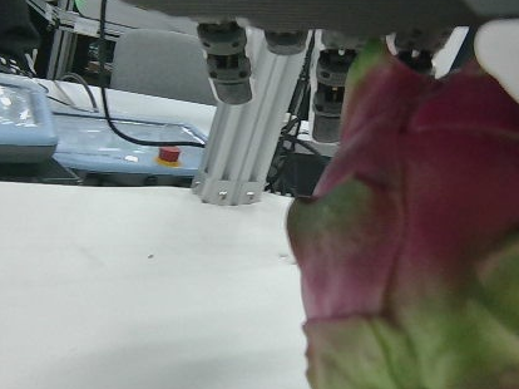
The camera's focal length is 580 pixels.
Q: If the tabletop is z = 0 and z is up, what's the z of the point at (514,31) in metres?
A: 0.213 m
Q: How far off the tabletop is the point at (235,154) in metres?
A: 0.055 m
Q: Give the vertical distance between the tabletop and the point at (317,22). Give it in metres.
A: 0.205 m
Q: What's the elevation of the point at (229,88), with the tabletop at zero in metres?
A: 0.169 m
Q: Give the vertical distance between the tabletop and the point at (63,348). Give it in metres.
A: 0.000 m
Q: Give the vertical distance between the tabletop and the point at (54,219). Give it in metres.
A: 0.000 m
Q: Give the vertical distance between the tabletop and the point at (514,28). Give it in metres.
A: 0.213 m
